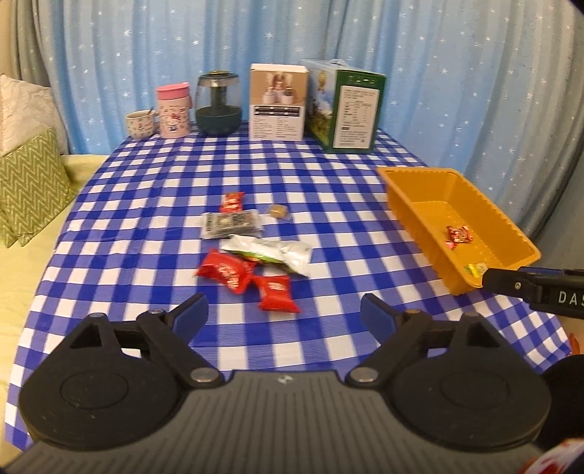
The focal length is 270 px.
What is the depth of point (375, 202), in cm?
48.0
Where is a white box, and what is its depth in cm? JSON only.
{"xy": [277, 102], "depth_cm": 60.0}
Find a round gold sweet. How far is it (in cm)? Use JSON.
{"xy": [278, 210], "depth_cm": 42.3}
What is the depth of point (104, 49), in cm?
74.9
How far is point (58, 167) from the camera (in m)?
0.86
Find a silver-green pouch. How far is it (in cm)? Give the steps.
Location: (274, 253)
Edge pixels: (231, 236), (310, 261)
Apparent span = √((310 - 231)² + (261 - 236)²) = 83 px
Physical span ≈ 10.8 cm
Depth = focal length · physical span / apparent span = 270 · 10.8 / 83 = 35.1 cm
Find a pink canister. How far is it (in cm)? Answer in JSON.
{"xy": [174, 109], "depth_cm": 61.0}
